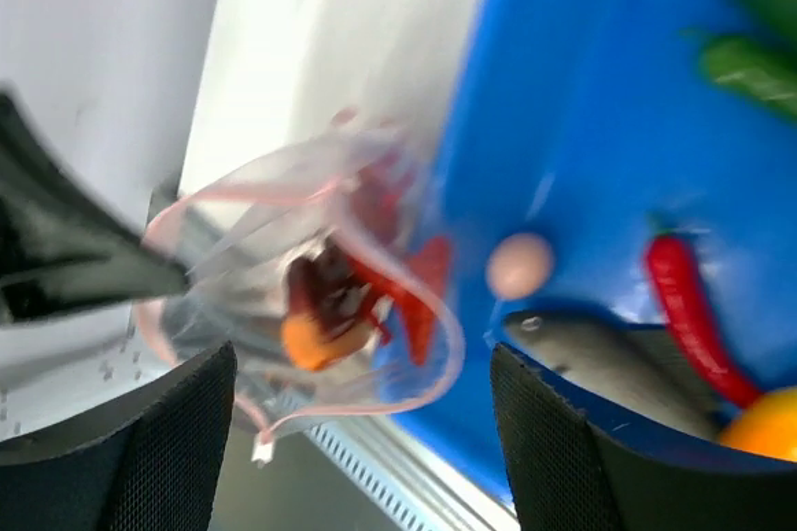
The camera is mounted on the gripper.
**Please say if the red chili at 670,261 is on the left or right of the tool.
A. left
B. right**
B

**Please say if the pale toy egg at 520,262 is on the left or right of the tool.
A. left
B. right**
B

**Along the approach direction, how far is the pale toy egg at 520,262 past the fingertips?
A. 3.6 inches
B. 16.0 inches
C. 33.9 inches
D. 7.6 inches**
D

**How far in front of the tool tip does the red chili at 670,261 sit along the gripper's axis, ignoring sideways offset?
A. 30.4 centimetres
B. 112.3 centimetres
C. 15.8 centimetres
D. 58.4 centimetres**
C

